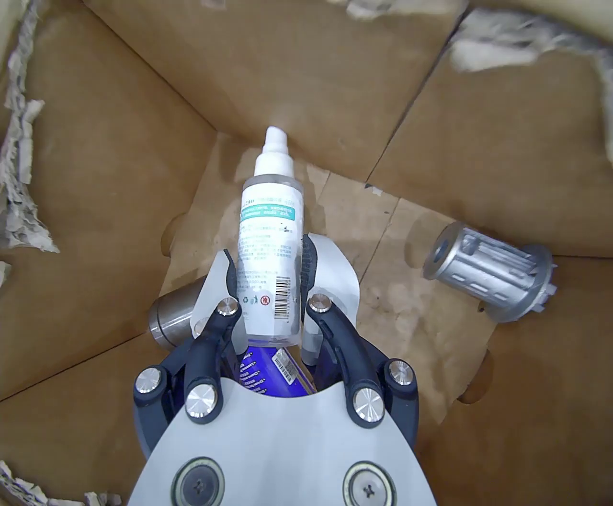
(1) Tell me how far into the scene the teal-labelled white spray bottle seen at (271,224) sits, measured from the camera. I need it in centimetres. Digits only.
Solution: 12.3
(2) Tell me how far into the scene the ribbed silver metal cylinder seen at (489,282) sits, measured from the camera. I need it in centimetres. Digits only.
Solution: 13.6
(3) Tell me how far into the scene the spot at pixel (96,471) sits, measured from the camera. I need it in centimetres. Digits only.
Solution: 11.8
(4) Tell me how far into the scene the spot at pixel (373,227) sits, measured from the camera. I need it in centimetres. Digits only.
Solution: 19.1
(5) Tell me how far into the scene the spot at pixel (302,374) sits, measured from the camera. I need it in centimetres. Digits only.
Solution: 18.5
(6) Tell me how far into the scene the spot at pixel (189,145) sits, measured from the camera. I need it in centimetres. Digits only.
Solution: 18.9
(7) Would you say the spot at pixel (133,173) or the spot at pixel (398,408) is farther from the camera?
Solution: spot at pixel (133,173)
(8) Quick check: how far is the ribbed silver metal cylinder seen at (489,282) from the teal-labelled white spray bottle seen at (271,224)? I need it in centimetres. Digits only.
Solution: 14.2
